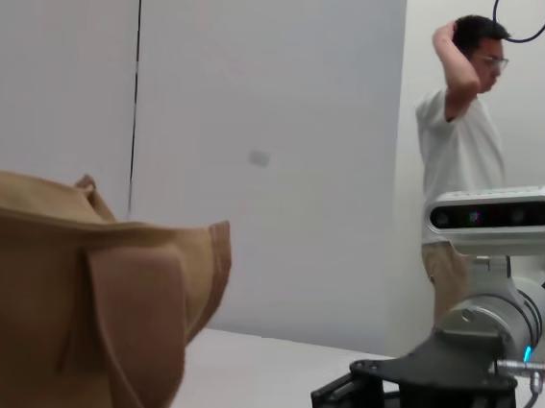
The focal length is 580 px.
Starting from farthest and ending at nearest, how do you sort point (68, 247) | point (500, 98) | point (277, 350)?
1. point (500, 98)
2. point (277, 350)
3. point (68, 247)

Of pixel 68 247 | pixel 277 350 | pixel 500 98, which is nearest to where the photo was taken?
pixel 68 247

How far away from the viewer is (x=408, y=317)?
1890 mm

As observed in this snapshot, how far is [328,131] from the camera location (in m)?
0.833

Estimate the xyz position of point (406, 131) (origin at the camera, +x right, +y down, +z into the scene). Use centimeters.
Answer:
(41.9, -23.0, 185.9)

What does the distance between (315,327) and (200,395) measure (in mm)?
274

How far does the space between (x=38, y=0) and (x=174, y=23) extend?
0.775 ft

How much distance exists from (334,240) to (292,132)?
0.545 feet

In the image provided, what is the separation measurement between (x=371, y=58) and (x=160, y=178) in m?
0.352

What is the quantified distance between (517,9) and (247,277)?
1.393m

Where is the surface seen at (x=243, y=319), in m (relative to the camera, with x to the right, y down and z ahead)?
(-0.043, 0.172, 0.869)

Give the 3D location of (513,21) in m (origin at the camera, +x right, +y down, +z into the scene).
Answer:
(0.723, -0.549, 1.796)

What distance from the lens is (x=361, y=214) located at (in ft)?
2.730

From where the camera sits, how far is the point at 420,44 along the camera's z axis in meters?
1.843

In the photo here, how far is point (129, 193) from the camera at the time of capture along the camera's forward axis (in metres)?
0.881

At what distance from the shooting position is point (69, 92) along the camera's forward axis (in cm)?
72.0

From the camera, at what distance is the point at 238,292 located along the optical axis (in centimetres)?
86.7

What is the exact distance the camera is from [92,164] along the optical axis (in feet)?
2.554

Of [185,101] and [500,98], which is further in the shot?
[500,98]

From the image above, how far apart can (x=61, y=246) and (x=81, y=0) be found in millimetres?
571

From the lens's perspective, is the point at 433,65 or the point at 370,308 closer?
the point at 370,308

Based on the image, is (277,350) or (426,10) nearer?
(277,350)

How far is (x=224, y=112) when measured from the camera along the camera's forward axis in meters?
0.854
